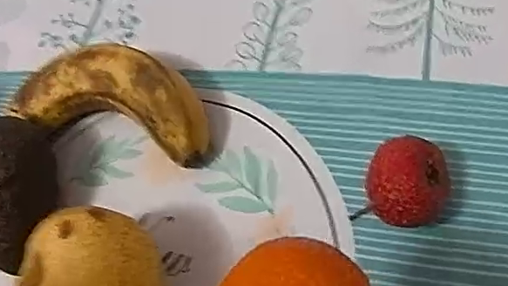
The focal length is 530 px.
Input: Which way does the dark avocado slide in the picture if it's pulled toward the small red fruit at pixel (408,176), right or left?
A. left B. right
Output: B.
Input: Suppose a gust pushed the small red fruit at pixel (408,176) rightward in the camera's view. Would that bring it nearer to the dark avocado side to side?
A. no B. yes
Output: A.
